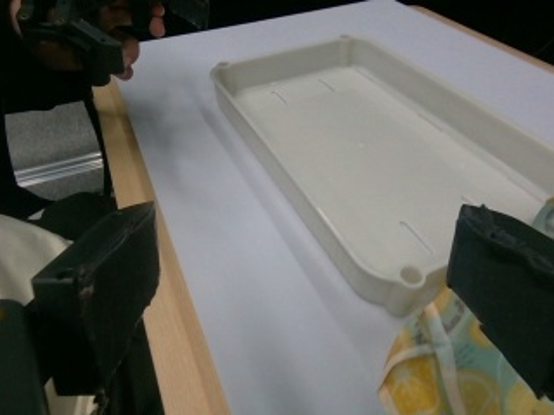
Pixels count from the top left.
How far from the camera would you say the spot at pixel x=83, y=35 is? [millimeters]
241 millimeters.
How far does the camera sit from the spot at pixel x=165, y=244? [millimeters]
290 millimeters.
For the spot at pixel x=149, y=310 and the spot at pixel x=440, y=344, how much farther from the camera is the first? [millimeters]
66 millimeters.
what depth is the spot at pixel x=544, y=336 at
[millimeters]
68 millimeters.
